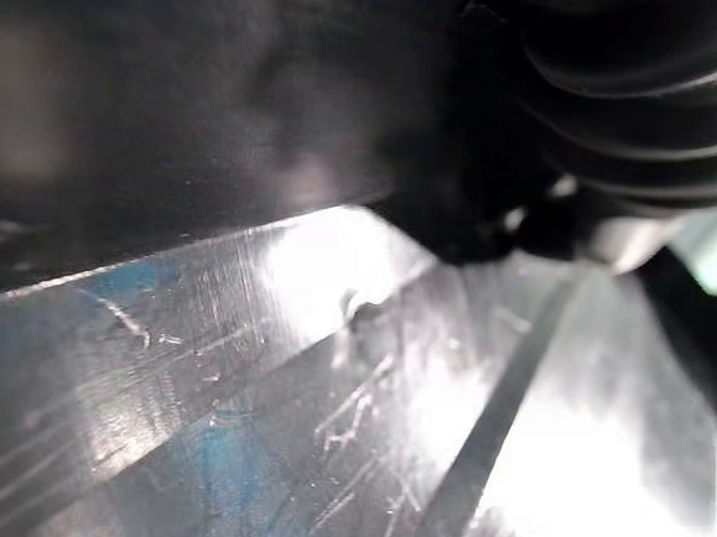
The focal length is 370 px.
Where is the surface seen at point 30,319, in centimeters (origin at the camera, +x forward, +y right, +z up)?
(5.3, -4.5, -0.7)

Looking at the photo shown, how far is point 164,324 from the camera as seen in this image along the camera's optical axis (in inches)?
2.47

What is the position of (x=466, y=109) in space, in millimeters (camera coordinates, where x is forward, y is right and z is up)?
(94, 27, 39)

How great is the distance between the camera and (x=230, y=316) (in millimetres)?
69

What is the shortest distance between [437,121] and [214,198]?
56 millimetres

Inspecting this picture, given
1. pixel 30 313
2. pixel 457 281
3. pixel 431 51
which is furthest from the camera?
pixel 457 281

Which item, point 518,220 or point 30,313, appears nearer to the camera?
point 30,313

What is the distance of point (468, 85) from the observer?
90 millimetres

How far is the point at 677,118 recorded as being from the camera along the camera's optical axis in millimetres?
69

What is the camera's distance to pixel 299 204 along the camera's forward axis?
7.6 centimetres

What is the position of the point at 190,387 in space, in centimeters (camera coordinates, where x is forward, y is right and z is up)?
(6.3, -2.8, -2.0)

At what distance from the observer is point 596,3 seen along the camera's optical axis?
64mm

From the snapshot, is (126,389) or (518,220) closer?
(126,389)

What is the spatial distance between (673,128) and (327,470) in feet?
0.300

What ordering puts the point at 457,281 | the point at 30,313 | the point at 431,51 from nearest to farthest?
1. the point at 30,313
2. the point at 431,51
3. the point at 457,281

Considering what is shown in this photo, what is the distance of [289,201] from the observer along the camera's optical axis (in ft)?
0.244

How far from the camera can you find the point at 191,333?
6.5 cm

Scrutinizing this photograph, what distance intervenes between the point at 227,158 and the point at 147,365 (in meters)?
0.036

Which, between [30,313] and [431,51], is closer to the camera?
[30,313]

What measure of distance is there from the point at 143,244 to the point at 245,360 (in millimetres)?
27

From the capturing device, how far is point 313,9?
0.205 ft

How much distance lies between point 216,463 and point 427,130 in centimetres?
8.2

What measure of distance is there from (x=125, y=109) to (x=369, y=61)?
4.4 centimetres
